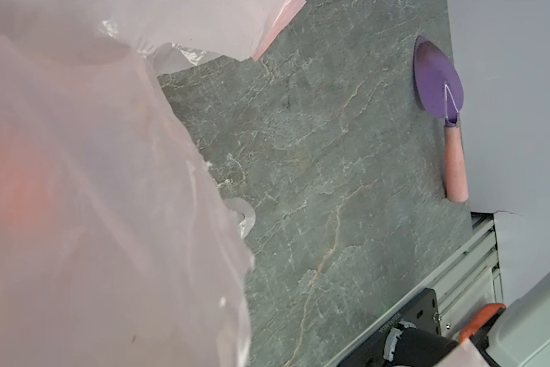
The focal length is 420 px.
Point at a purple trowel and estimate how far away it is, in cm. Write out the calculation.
Location: (438, 81)
Opposite edges: (425, 38), (467, 188)
Size in the image = √((467 - 425)² + (188 - 38)²) = 156 px
True size ≈ 19.7 cm
Distance = focal length × true size / size in the image = 420 × 19.7 / 156 = 53.0 cm
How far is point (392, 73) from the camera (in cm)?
49.5
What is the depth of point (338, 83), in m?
0.432
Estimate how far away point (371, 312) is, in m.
0.459
